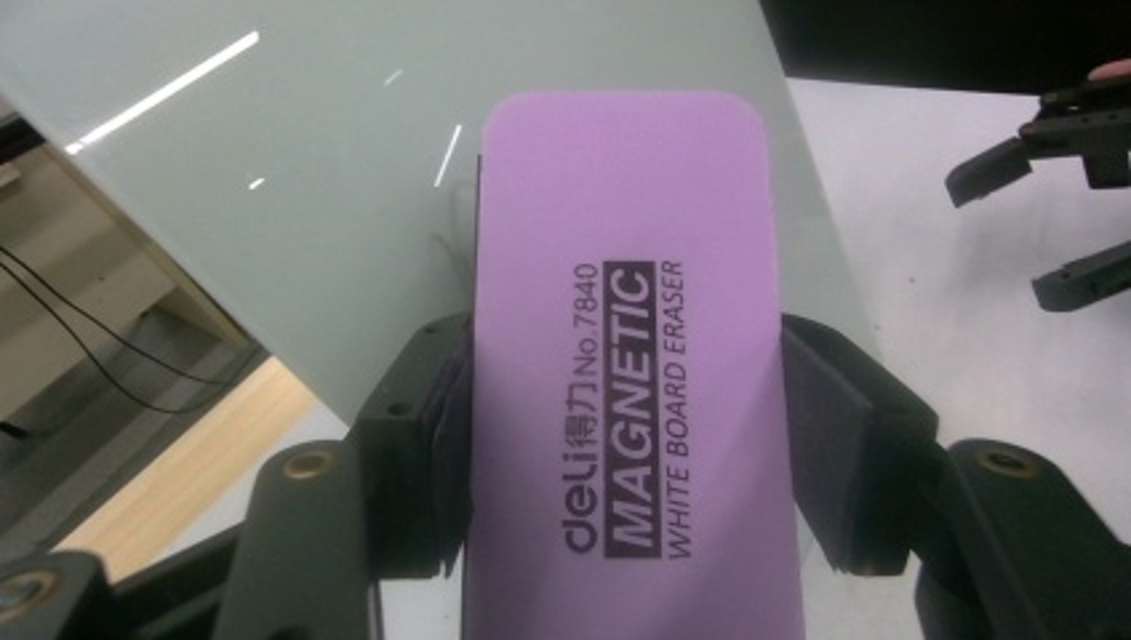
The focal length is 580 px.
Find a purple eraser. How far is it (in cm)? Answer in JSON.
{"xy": [633, 540], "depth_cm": 7.5}
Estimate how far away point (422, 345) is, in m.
0.083
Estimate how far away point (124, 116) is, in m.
0.100
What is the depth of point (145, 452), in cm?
131.5
